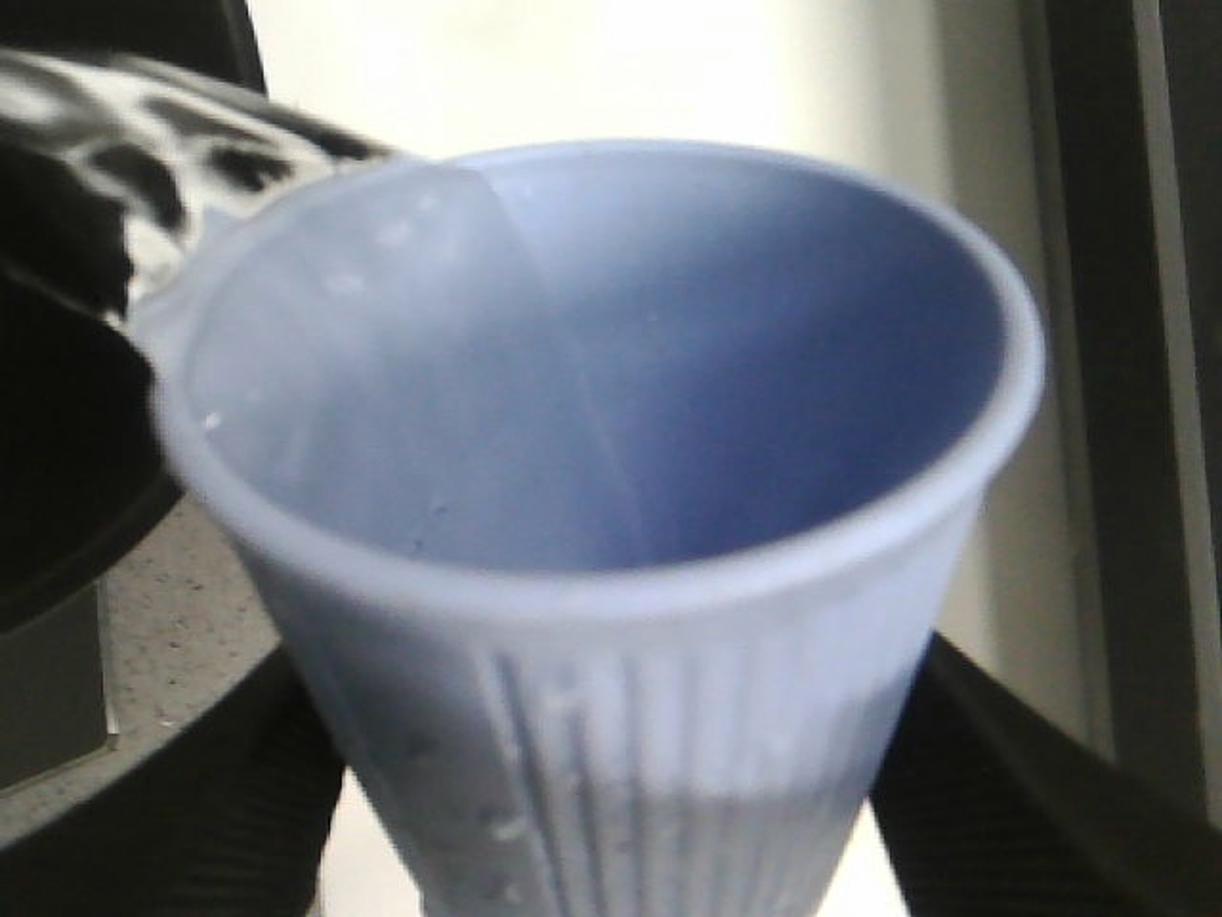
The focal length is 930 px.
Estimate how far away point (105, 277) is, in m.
0.145
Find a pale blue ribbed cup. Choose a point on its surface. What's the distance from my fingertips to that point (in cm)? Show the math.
Where the fingertips would meet: pixel (623, 692), depth ≈ 11.7 cm
Pale blue ribbed cup: pixel (596, 507), depth ≈ 14.6 cm
Ahead = object depth - fingertip depth = 14.6 - 11.7 = 2.9 cm
Right of the fingertips ≈ -0.4 cm
Down from the fingertips ≈ -2.1 cm
Distance = √(ahead² + right² + down²) = √(2.9² + (-0.4)² + (-2.1)²) = 3.6 cm
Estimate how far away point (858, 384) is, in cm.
11.5
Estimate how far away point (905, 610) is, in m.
0.078
